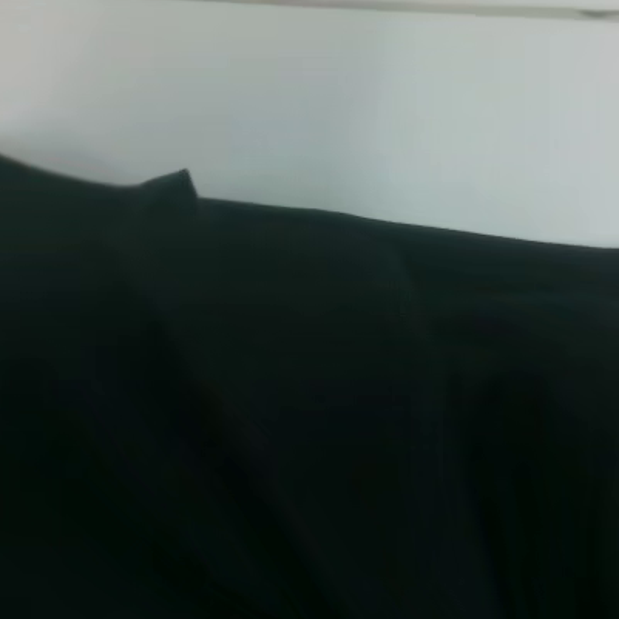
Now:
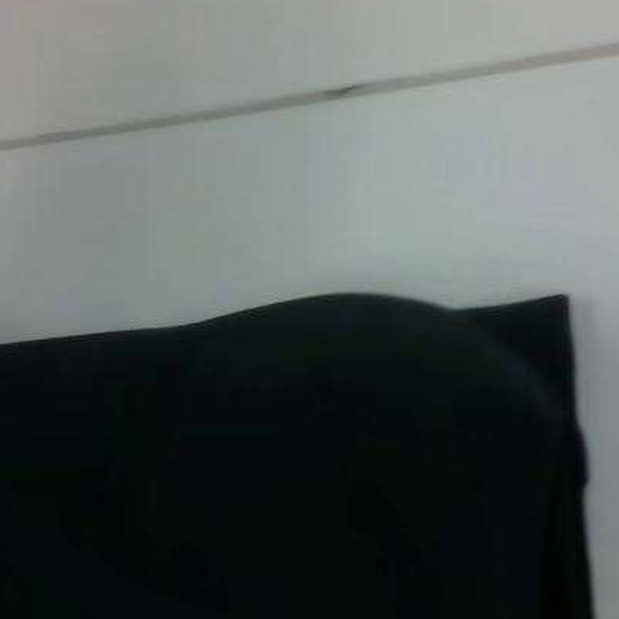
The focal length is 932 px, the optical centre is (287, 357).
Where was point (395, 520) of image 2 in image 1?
[599, 455]
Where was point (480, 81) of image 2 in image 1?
out of view
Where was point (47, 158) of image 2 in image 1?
[264, 29]
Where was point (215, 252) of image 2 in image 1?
[433, 157]
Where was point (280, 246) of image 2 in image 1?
[505, 164]
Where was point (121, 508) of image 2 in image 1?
[305, 387]
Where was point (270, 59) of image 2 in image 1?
out of view
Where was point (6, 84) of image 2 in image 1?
out of view
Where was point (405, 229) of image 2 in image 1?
out of view
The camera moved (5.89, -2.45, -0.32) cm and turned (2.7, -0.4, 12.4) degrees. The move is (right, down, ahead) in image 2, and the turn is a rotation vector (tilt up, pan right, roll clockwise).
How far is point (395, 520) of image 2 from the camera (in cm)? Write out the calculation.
Match in image 1: (599, 455)
Lens distortion: small
Without the rotation = (599, 455) rotated by (-2.7, 0.4, -12.4) degrees = (626, 429)
Shift in x = 626 - 395 = 231 px
Pixels from centre = 626 - 287 = 339 px
Depth = (focal length * move right - pixels from centre * move ahead) / shift = (932 * 5.89 - 339 * (-0.32)) / 231 = (5489.48 - (-108.48)) / 231 = 5597.96 / 231 = 24.2 cm
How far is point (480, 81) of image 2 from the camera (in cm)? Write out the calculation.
Match in image 1: out of view, so can't triangulate
Depth by eye ~ 29.9 cm
